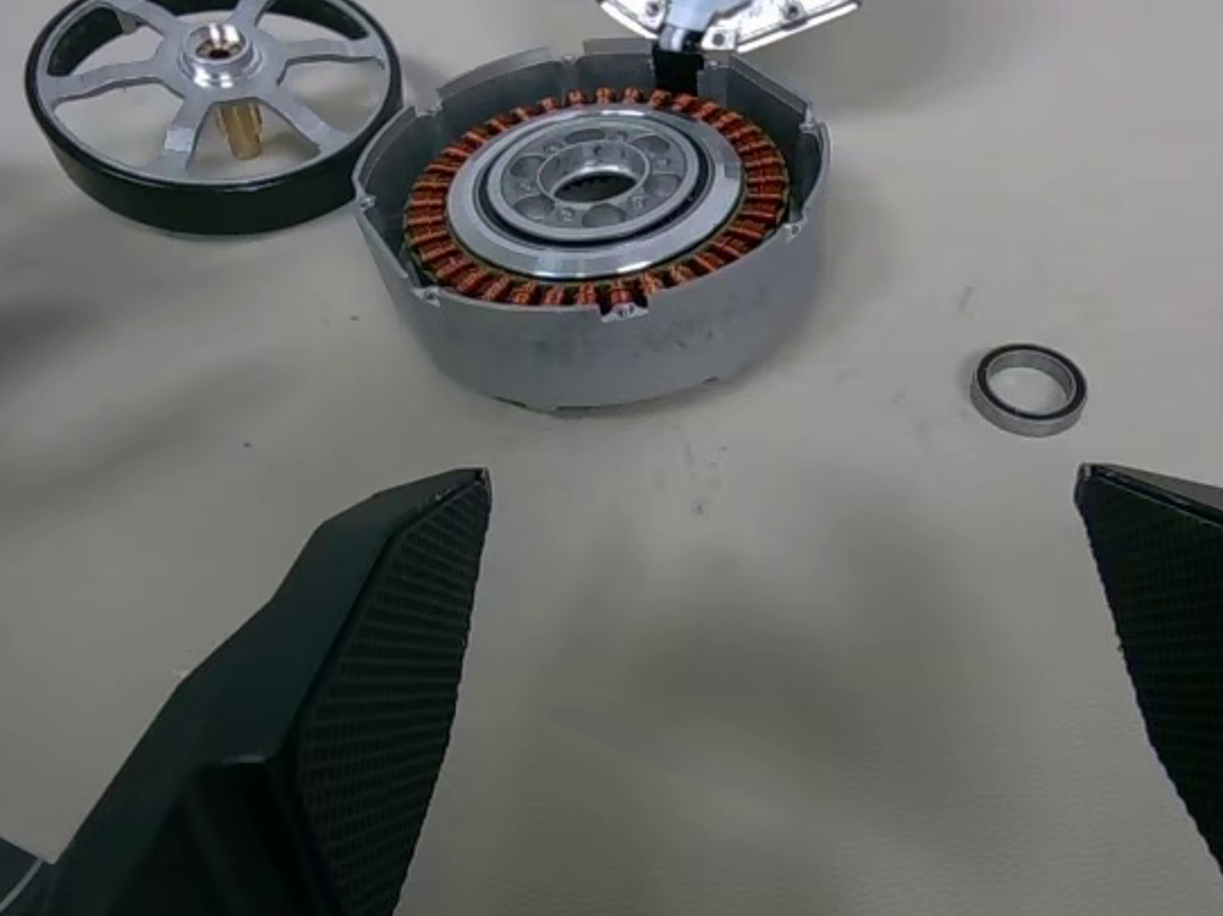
The small metal washer at pixel 1018,355 is roughly 19mm across.
